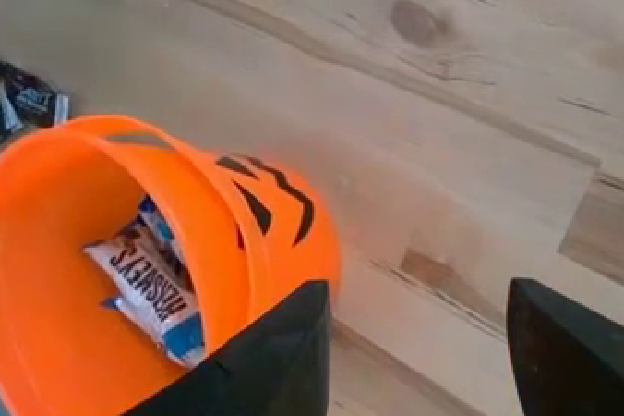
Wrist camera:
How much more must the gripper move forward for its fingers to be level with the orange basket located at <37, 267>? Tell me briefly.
Estimated 16.2 cm.

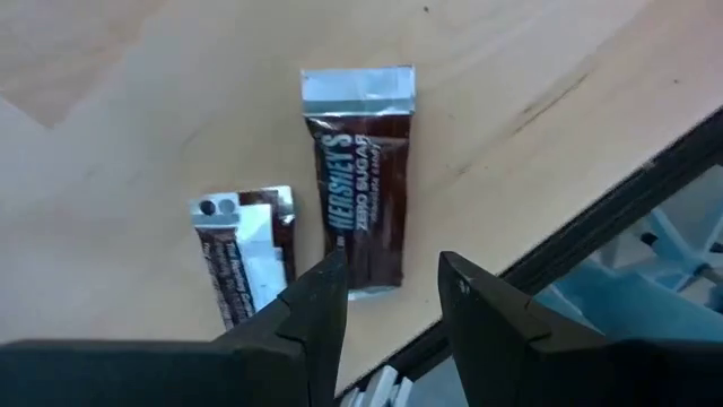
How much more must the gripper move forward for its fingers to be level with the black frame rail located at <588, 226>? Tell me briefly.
Estimated 3.9 cm.

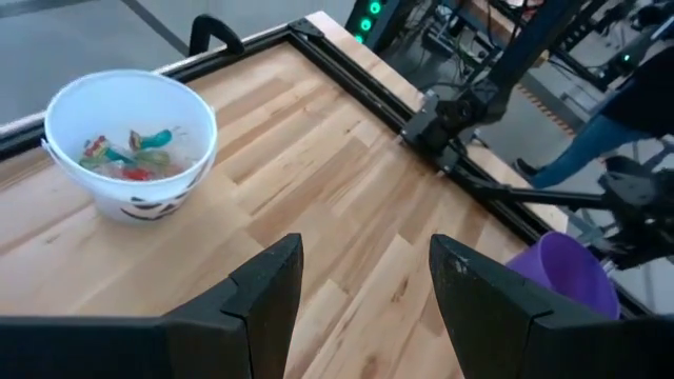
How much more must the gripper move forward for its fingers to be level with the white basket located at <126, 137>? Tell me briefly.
Estimated 28.5 cm.

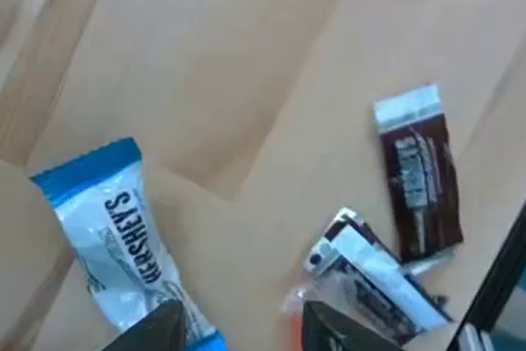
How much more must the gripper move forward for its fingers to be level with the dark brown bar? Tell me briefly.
Estimated 9.6 cm.

